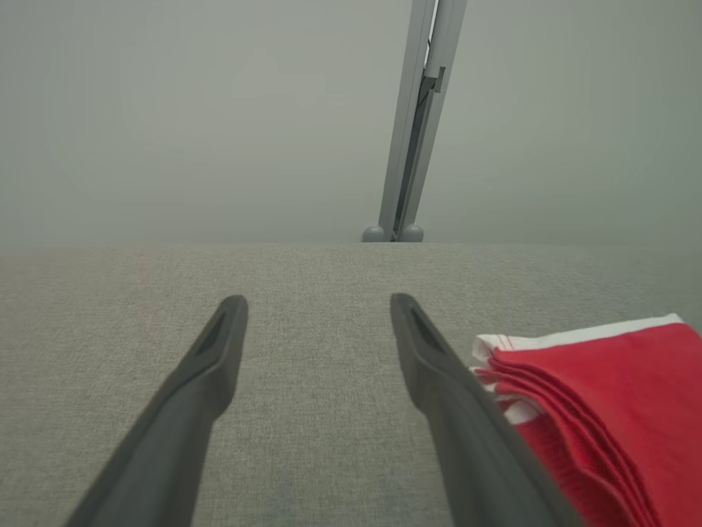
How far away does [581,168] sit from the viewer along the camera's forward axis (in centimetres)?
64.6

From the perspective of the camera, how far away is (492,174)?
0.64 m

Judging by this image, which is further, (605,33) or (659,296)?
(605,33)

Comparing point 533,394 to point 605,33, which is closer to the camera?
point 533,394

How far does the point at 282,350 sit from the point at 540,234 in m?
0.65

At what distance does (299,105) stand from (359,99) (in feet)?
0.29

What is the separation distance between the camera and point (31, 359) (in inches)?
8.22

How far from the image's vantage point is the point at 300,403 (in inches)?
7.85

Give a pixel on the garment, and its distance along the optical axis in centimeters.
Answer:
[625,410], 17.8 centimeters

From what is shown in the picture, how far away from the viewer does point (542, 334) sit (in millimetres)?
265

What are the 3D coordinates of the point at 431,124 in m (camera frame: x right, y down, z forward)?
(0.126, -0.220, 0.579)

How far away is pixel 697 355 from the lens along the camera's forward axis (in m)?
0.20

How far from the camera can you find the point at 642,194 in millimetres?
685

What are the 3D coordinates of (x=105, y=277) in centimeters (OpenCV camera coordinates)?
(-20.6, 1.2, 28.8)

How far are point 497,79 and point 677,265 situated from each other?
34.0 centimetres

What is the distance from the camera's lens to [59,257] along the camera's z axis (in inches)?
12.50

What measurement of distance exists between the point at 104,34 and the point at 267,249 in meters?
0.39

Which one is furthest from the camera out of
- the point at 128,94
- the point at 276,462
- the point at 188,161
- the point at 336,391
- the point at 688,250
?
the point at 188,161

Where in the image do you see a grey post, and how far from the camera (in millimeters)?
(417, 118), 571 millimeters
